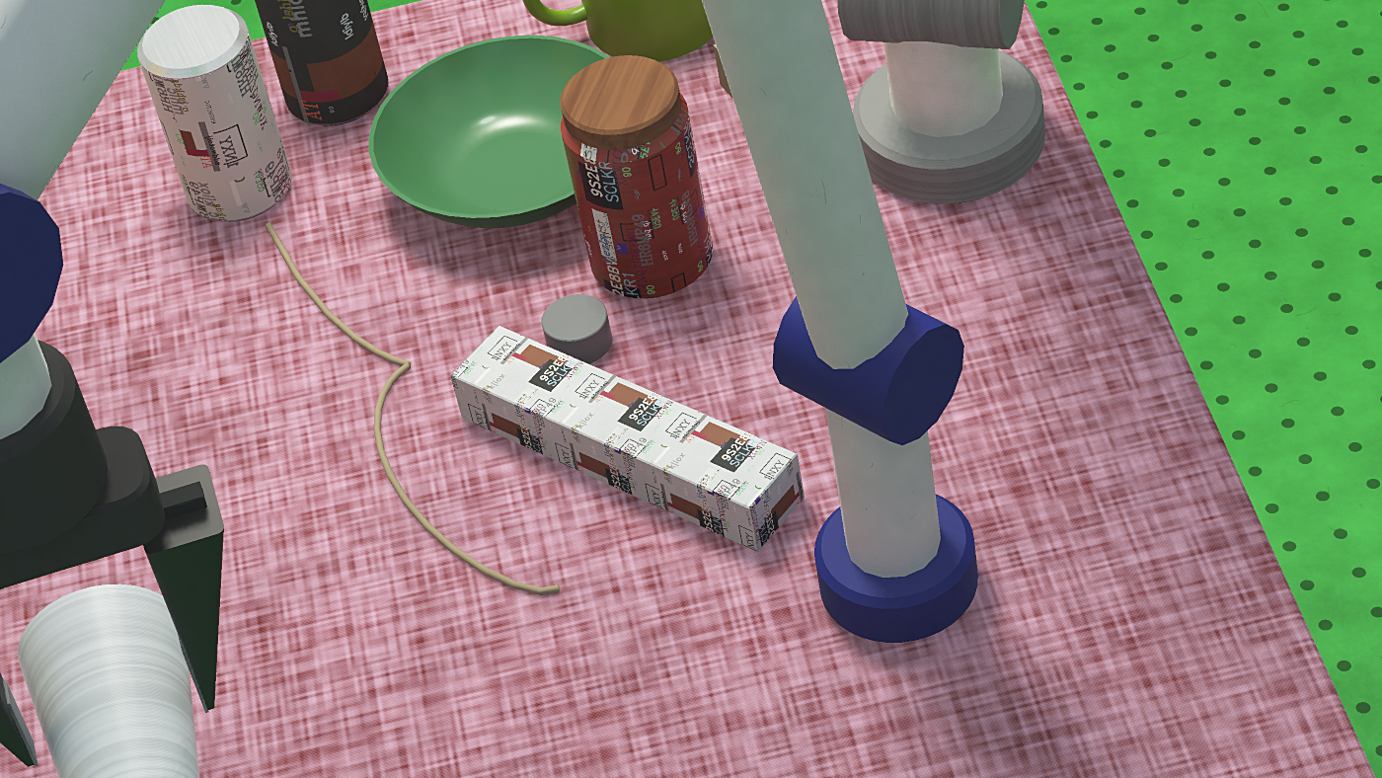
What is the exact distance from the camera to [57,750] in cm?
115.5

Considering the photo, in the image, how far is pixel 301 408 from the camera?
1762 mm

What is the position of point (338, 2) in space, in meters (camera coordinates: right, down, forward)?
(-0.213, -0.233, 1.868)

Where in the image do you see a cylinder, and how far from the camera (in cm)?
(577, 327), 174.7 cm

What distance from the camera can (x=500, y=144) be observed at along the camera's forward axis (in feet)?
6.207

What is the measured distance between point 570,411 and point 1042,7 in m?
1.636

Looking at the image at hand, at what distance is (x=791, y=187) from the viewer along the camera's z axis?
135.8 cm

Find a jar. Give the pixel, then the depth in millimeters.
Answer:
(636, 177), 1711 millimeters

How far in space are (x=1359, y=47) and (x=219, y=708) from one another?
1.812 metres

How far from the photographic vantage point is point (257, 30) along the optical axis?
3360 millimetres

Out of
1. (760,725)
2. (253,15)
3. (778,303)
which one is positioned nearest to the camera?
(760,725)

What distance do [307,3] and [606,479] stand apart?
377 mm

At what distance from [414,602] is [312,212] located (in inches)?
12.94

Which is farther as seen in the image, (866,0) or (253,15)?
(253,15)

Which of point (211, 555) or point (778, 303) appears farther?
point (778, 303)

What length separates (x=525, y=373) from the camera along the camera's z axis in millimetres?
1706

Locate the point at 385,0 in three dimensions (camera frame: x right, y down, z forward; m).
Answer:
(-0.332, -0.422, 3.365)

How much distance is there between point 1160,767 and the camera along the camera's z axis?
4.949 ft

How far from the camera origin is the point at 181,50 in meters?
1.807
